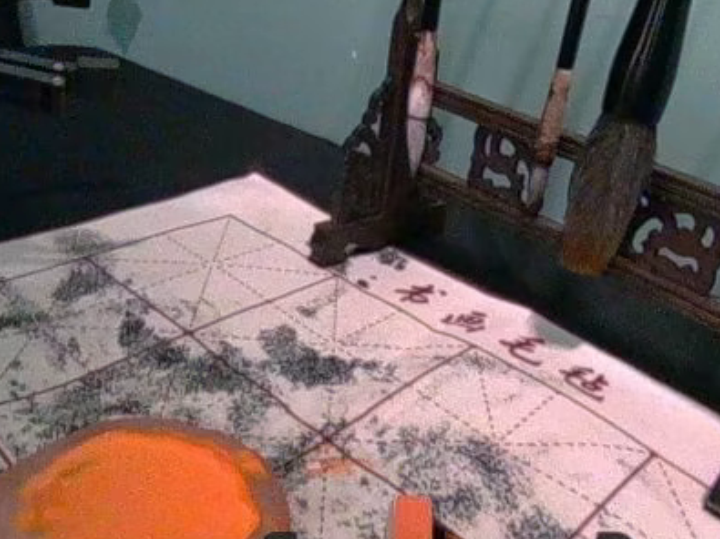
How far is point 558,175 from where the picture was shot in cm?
46.7

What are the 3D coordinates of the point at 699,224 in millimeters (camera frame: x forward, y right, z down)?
(294, 143, -19)

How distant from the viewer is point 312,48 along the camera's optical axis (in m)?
0.60

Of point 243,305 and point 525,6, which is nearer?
point 243,305

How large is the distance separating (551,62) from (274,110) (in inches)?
10.89

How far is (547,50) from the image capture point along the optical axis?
463 millimetres

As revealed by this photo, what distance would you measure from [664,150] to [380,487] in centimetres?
28.2

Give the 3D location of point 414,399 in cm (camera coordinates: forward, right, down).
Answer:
(31.6, 2.5, 5.8)

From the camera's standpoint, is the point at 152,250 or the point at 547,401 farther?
the point at 152,250

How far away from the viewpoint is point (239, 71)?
2.226ft

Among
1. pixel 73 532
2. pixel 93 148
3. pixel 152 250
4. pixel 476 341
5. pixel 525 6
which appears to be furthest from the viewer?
pixel 93 148

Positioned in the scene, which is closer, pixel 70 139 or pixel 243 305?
pixel 243 305

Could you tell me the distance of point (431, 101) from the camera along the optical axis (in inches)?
15.09

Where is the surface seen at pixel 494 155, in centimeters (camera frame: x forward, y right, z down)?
(37.1, 7.0, -5.8)

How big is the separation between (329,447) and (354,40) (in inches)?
14.86

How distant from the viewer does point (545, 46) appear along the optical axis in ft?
1.52

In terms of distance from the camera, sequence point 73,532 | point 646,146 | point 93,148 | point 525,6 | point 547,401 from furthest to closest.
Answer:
point 93,148 > point 525,6 > point 547,401 > point 646,146 > point 73,532

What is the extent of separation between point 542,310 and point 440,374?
3.61 inches

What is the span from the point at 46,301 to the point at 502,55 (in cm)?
32.1

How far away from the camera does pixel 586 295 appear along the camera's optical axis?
0.41 m

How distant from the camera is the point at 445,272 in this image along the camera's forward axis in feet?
1.40

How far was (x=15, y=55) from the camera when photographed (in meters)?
0.33

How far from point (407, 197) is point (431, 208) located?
33mm
